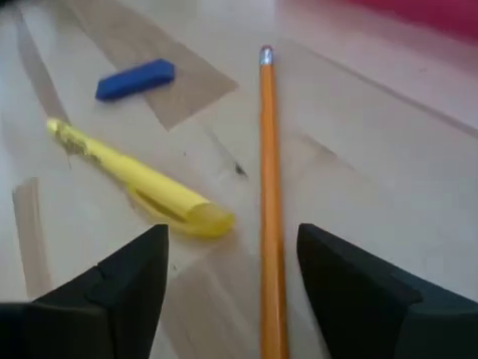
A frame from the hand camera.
Pushing the blue eraser at (149, 75) to the yellow pen at (172, 202) moves it, in depth from the camera, closer
The depth of the blue eraser at (149, 75) relative to the orange pencil at (274, 312), from the camera's perspective: farther.
If the robot picked up the yellow pen at (172, 202), it would carry it to the orange pencil at (274, 312) by moving it to the right in the frame.
For the blue eraser at (149, 75) to get to the orange pencil at (274, 312), it must be dragged across the image to the right.
